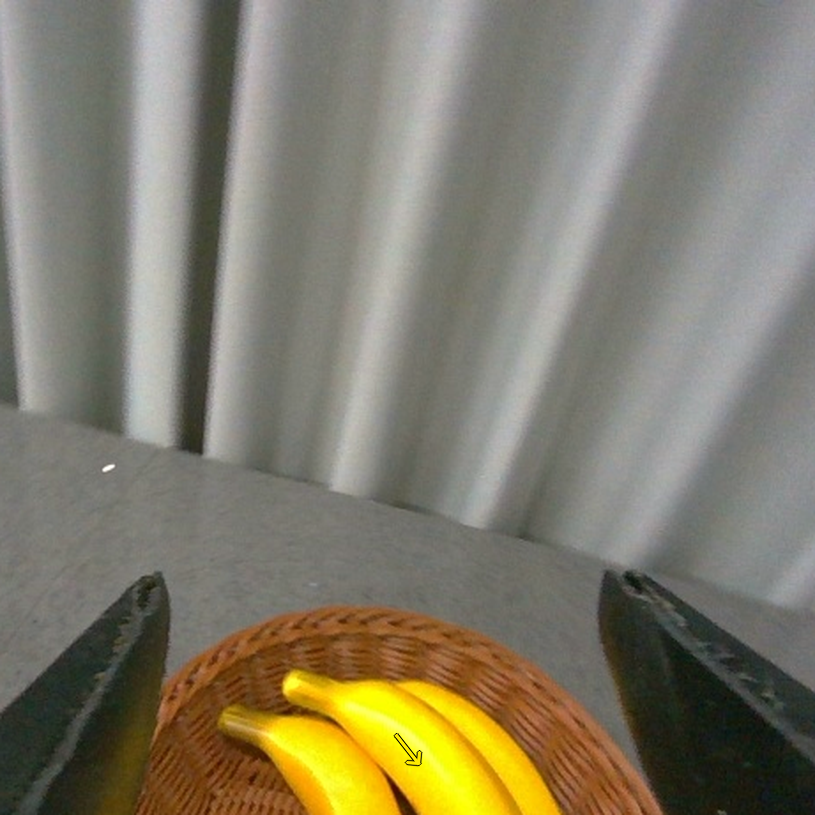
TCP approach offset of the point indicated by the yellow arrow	0.13 m
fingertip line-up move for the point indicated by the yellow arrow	Right by 0.04 m, down by 0.23 m
